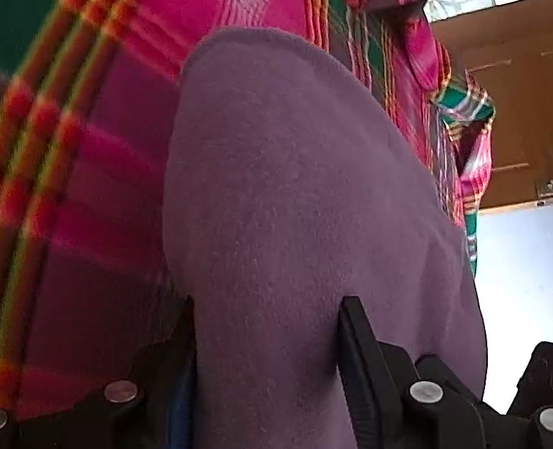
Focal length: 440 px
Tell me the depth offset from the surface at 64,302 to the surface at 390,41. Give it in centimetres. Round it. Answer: Roughly 31 cm.
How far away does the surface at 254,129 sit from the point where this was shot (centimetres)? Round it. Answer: The surface at 254,129 sits about 11 cm away.
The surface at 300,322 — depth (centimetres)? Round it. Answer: Depth: 10 cm.
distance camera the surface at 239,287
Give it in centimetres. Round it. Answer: 10 cm from the camera.
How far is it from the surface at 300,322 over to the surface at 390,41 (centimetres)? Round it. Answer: Around 41 cm, point to point.
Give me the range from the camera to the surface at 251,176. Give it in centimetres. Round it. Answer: Roughly 10 cm.
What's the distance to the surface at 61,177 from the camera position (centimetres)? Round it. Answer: Maybe 12 cm.
